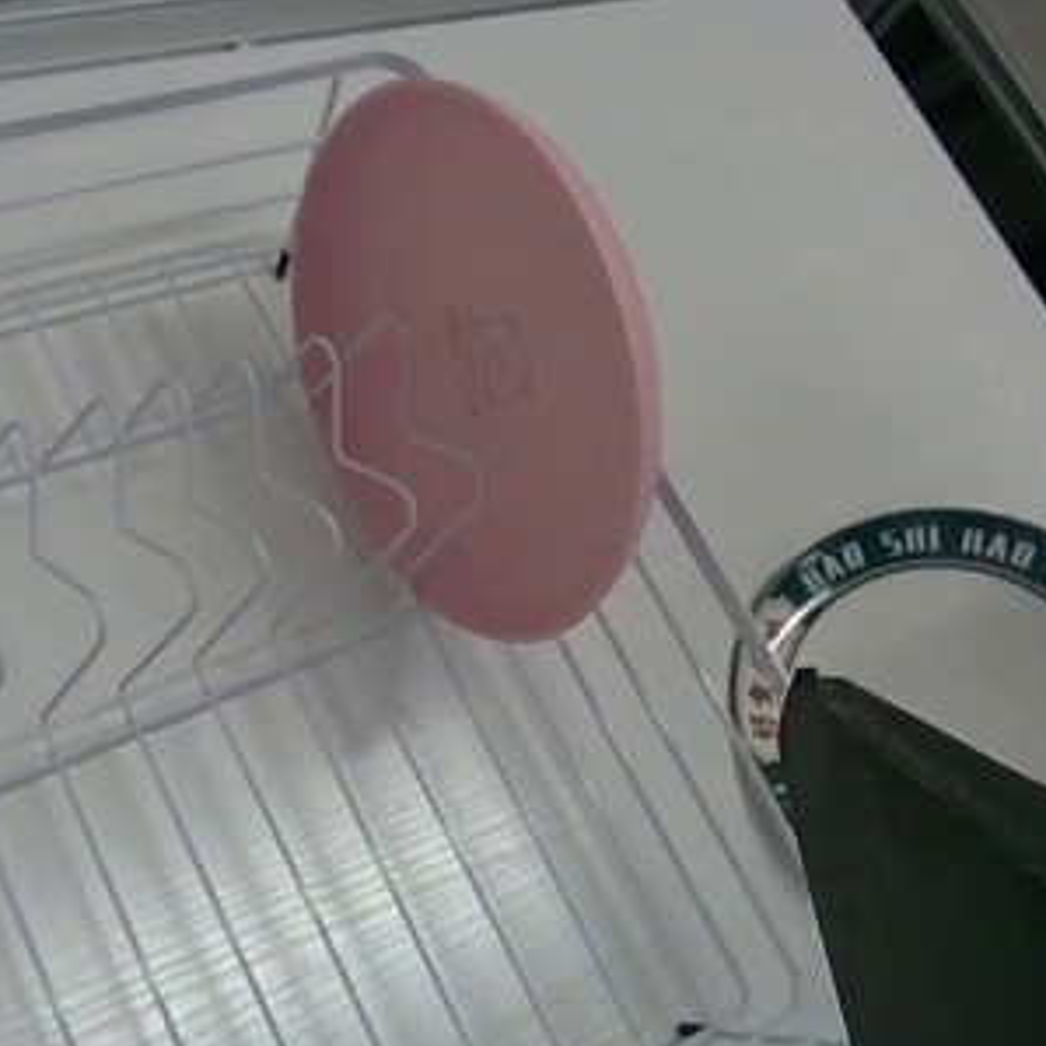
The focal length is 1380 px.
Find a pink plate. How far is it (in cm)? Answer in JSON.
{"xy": [467, 285], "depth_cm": 47.7}
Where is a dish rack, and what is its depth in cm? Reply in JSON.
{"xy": [358, 928], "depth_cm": 50.0}
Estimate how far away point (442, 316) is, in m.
0.494
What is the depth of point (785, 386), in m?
0.688
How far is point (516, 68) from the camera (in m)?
0.718
